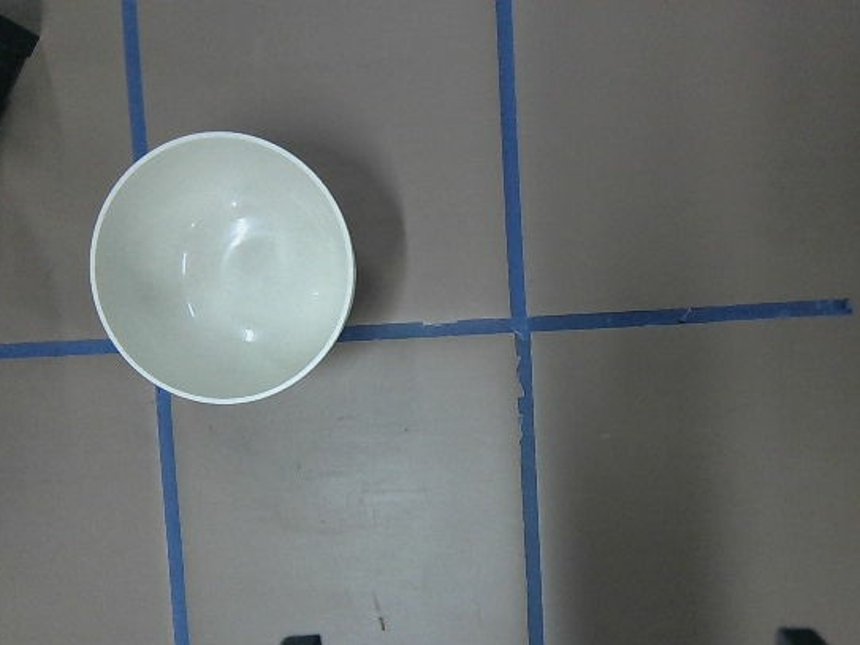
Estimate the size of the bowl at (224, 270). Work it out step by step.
Actual size ≈ 14.9 cm
Edge pixels: (160, 146), (281, 388)
Apparent size = √((281 − 160)² + (388 − 146)²) = 271 px
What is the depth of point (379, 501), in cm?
48.3
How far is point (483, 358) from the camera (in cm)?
47.1
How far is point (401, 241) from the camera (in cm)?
46.9
